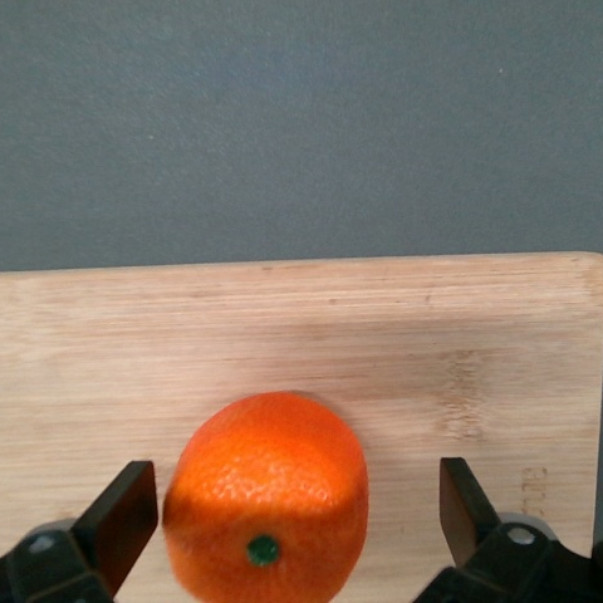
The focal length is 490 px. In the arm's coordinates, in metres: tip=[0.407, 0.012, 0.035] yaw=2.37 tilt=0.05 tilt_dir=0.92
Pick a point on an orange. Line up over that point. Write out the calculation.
Orange: at (268, 496)
Spot straight below the gripper: (300, 490)
Error right in the image: about -0.006 m
Error up in the image: about 0.012 m
Image right, in the arm's axes = (cos(yaw), sin(yaw)) = (cos(2.37), sin(2.37)) = (-0.717, 0.697)
Image up, in the arm's axes = (-sin(yaw), cos(yaw)) = (-0.697, -0.717)
Move = error right * image right + error up * image up = -0.006 * (-0.717, 0.697) + 0.012 * (-0.697, -0.717) = (-0.004, -0.013) m
New position = tip + move = (0.407, 0.012) + (-0.004, -0.013) = (0.403, -0.001) m
Length of the move = sqrt((-0.004)^2 + (-0.013)^2) = 0.014 m
Lined up before the move (within 0.02 m)? 0.014 < 0.02, so yes
